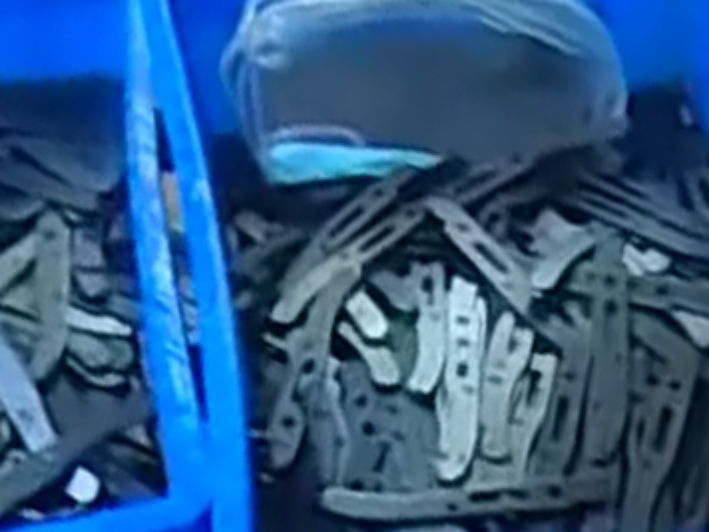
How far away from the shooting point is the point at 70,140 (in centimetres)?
83.4

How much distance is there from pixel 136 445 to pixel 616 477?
217mm

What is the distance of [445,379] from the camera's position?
28.45 inches

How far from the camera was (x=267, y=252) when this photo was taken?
79.0cm

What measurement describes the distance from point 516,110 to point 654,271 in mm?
118

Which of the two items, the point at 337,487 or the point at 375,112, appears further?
the point at 375,112

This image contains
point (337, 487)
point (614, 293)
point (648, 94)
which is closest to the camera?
point (337, 487)

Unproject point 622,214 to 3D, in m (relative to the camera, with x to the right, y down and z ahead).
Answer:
(0.133, -0.026, 0.786)

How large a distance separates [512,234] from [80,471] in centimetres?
25.1

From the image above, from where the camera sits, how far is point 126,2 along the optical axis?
833mm

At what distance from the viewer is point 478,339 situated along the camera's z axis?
2.432ft

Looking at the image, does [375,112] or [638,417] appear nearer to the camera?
[638,417]

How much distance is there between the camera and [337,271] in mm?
774

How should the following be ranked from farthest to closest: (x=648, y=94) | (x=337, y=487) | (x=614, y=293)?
(x=648, y=94)
(x=614, y=293)
(x=337, y=487)

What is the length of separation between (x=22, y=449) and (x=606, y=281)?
282mm

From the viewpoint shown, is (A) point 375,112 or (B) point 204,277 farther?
(A) point 375,112

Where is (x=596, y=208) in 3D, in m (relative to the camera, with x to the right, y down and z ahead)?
(0.121, -0.029, 0.792)

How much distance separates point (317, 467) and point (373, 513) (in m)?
0.040

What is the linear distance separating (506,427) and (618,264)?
112 mm

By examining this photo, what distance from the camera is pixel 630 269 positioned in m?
0.758

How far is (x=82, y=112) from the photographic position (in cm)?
84.3

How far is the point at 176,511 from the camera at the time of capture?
23.42 inches

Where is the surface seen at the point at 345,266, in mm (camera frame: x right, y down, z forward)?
(-4, 0, 777)
